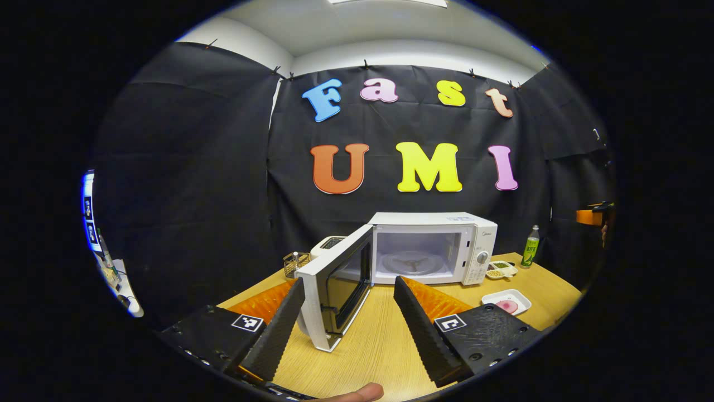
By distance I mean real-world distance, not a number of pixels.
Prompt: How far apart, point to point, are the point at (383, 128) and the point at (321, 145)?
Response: Around 36.5 centimeters, point to point.

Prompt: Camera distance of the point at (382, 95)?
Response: 88.8 centimeters from the camera.

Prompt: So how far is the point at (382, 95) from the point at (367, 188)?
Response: Looks like 66.9 centimeters.

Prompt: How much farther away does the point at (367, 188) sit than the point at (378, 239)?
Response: Just about 36.2 centimeters.

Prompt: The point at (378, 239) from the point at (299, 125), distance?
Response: Around 89.6 centimeters, point to point.

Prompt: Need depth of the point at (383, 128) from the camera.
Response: Depth: 89.8 centimeters.

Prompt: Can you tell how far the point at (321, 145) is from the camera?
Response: Approximately 95.1 centimeters.

